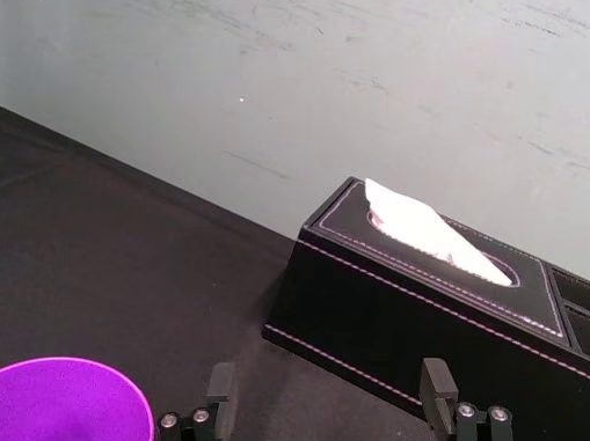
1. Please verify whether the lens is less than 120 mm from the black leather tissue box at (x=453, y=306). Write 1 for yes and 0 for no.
0
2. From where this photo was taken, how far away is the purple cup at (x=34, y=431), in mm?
173 mm
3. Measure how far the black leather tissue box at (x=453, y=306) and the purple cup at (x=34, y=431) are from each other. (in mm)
217 mm
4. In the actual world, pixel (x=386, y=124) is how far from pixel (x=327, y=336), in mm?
413 mm
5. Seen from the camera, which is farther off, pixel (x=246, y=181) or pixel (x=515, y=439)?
pixel (x=246, y=181)
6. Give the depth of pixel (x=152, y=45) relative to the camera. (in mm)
726 mm
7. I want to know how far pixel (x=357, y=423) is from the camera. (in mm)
285 mm
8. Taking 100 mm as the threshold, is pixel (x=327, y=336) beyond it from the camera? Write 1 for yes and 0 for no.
1
